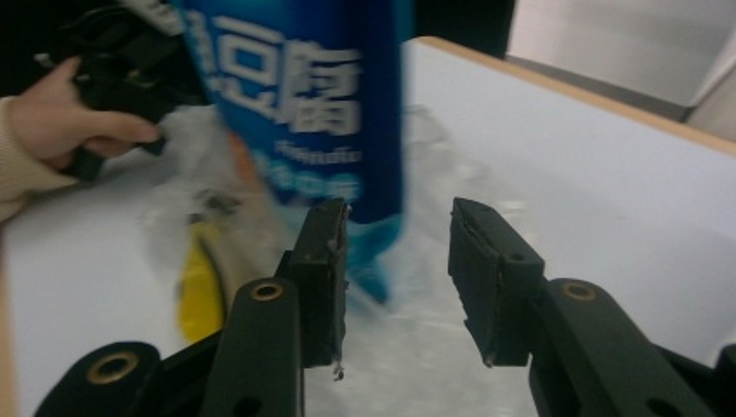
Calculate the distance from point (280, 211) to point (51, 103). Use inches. 9.1
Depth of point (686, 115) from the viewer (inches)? 55.0
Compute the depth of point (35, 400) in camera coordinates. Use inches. 8.3
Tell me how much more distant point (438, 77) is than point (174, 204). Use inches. 5.2
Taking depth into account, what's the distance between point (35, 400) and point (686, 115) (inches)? 73.7
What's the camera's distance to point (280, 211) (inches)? 7.5
